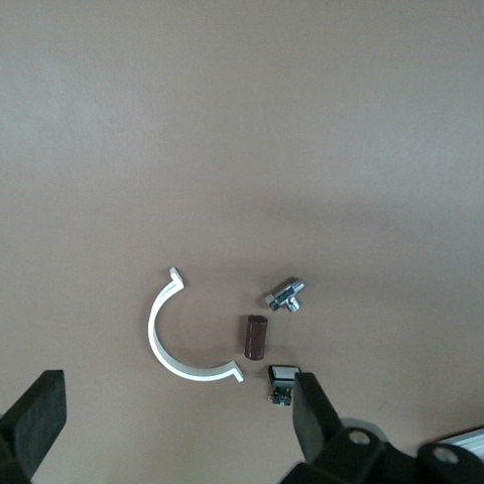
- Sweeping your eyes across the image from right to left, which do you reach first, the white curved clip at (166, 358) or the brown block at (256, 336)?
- The brown block
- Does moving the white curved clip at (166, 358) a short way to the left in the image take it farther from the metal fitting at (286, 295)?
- Yes
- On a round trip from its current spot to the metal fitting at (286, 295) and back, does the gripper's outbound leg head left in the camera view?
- No
